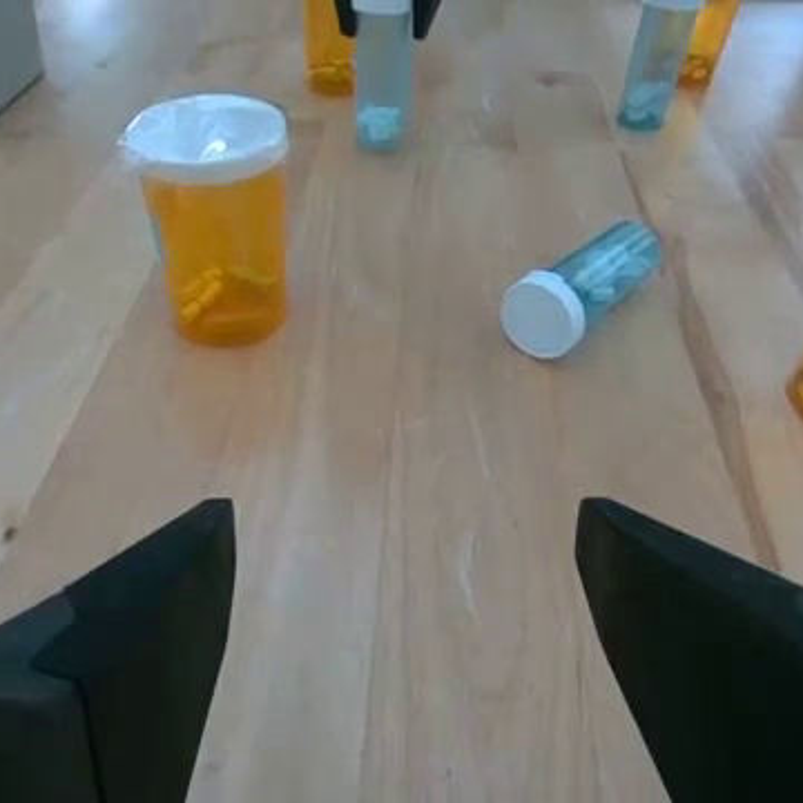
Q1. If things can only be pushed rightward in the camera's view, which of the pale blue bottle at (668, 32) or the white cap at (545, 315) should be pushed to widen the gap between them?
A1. the pale blue bottle

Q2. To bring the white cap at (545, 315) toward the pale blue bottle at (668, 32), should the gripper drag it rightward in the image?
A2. yes

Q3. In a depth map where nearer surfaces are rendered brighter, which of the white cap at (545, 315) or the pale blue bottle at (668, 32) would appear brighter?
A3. the white cap

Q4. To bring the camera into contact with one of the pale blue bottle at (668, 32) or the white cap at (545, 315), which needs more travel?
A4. the pale blue bottle

